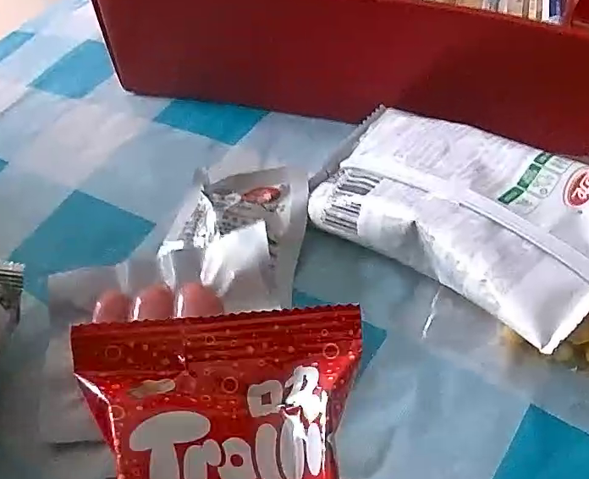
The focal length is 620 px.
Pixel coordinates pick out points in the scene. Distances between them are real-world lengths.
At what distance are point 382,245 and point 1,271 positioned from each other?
0.139 metres

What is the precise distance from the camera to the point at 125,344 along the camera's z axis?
142 millimetres

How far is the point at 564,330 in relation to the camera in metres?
0.159

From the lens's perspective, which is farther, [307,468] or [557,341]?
[557,341]

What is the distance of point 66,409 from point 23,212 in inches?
4.51

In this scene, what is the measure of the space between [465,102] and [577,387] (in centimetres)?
12.7

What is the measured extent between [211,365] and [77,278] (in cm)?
12.6

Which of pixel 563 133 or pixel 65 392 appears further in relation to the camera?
pixel 563 133

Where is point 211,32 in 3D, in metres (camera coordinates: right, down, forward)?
(-0.037, -0.099, 0.286)

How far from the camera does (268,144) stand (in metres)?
0.293

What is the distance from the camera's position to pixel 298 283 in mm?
236

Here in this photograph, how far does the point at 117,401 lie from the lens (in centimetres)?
13.5

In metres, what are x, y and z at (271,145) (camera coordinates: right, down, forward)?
(-0.010, -0.044, 0.291)

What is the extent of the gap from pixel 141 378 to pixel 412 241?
0.103 m

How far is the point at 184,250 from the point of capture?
9.12 inches

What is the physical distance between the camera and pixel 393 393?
0.665ft

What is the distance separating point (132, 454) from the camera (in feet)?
0.419

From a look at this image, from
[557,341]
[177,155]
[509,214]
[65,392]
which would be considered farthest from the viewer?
[177,155]

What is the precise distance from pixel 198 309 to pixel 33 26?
0.327m

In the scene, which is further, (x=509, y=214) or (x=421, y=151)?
(x=421, y=151)

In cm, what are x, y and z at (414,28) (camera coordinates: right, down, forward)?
(5.0, -8.7, 24.7)

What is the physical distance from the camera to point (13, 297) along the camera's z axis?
21.3cm

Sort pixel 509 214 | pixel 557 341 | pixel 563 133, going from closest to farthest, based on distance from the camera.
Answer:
1. pixel 557 341
2. pixel 509 214
3. pixel 563 133
